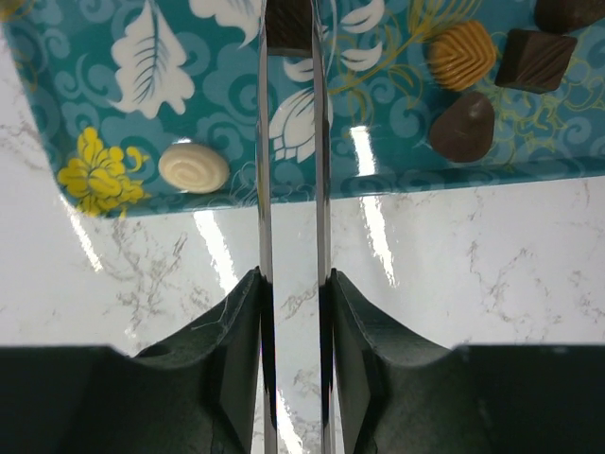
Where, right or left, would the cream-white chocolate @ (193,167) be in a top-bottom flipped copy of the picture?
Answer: left
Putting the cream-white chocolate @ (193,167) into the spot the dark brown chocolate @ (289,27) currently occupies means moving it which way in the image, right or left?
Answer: right
